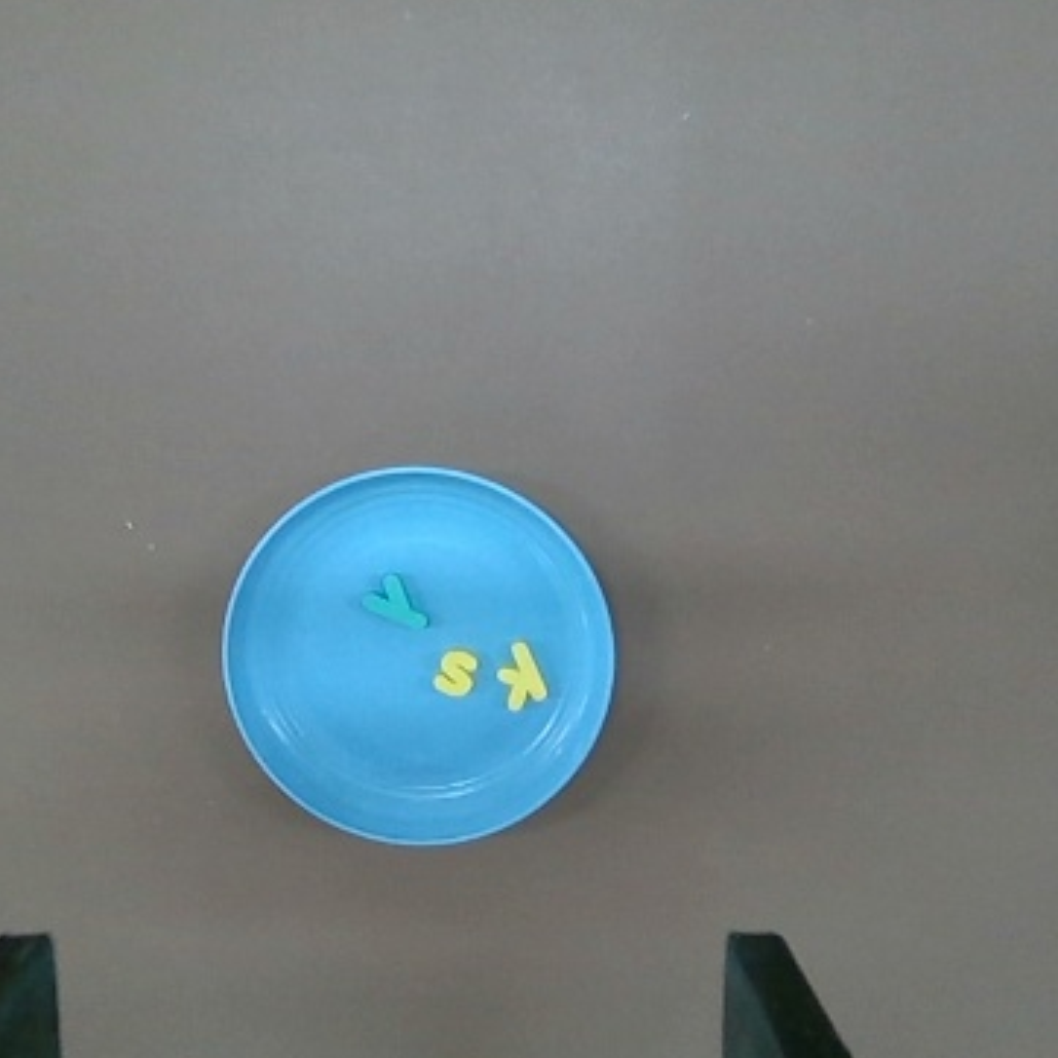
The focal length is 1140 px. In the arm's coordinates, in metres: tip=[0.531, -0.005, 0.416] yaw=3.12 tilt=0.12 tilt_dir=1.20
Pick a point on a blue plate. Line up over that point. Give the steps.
Blue plate: at (419, 661)
Spot straight below the gripper: (479, 489)
Error right in the image ≈ -0.032 m
Error up in the image ≈ -0.093 m
Image right, in the arm's axes = (cos(yaw), sin(yaw)) = (cos(3.12), sin(3.12)) = (-1.000, 0.022)
Image up, in the arm's axes = (-sin(yaw), cos(yaw)) = (-0.022, -1.000)
Move = error right · image right + error up · image up = -0.032 · (-1.000, 0.022) + (-0.093) · (-0.022, -1.000) = (0.034, 0.092) m
Goal = tip + move = (0.531, -0.005) + (0.034, 0.092) = (0.565, 0.087) m
Length of the move = √(0.034² + 0.092²) = 0.098 m
Lined up already (within 0.02 m)? 0.098 ≥ 0.02, so no
